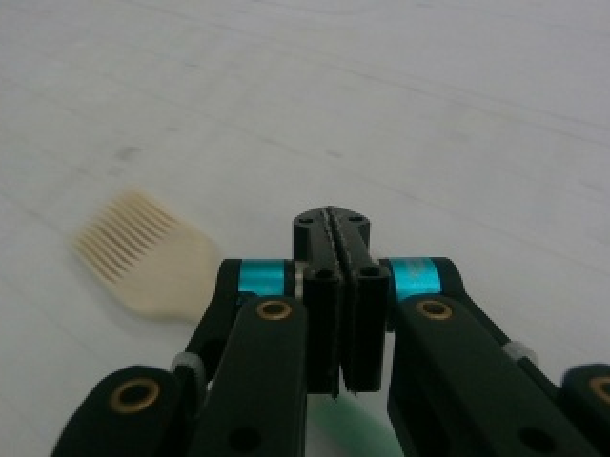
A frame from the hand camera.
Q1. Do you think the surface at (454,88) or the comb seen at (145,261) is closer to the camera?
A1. It's the comb seen at (145,261).

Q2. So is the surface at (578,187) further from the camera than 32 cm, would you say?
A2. nope

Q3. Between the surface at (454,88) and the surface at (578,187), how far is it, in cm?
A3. I get 5.8 cm.

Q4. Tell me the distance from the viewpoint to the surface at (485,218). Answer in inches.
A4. I'd estimate 5.2 in.

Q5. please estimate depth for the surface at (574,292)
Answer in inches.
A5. 4.6 in or so.

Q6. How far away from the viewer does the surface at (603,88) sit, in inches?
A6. It's 6.1 in away.

